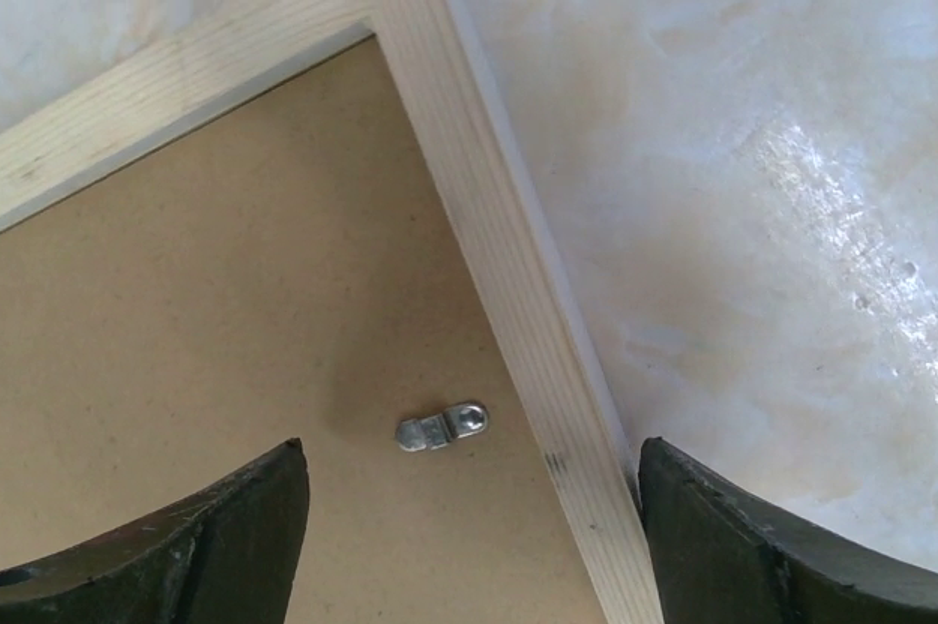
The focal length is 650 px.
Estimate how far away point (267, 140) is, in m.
0.144
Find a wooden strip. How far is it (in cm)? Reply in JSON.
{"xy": [431, 45], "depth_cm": 12.8}
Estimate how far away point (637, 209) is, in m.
0.140
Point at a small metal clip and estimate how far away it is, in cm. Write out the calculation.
Location: (426, 434)
Opposite edges: (399, 442), (487, 414)
Size in pixels = sqrt((487 - 399)^2 + (442 - 414)^2) = 92 px
True size: about 2.3 cm
Distance = focal length * true size / size in pixels = 650 * 2.3 / 92 = 16.2 cm
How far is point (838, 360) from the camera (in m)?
0.141
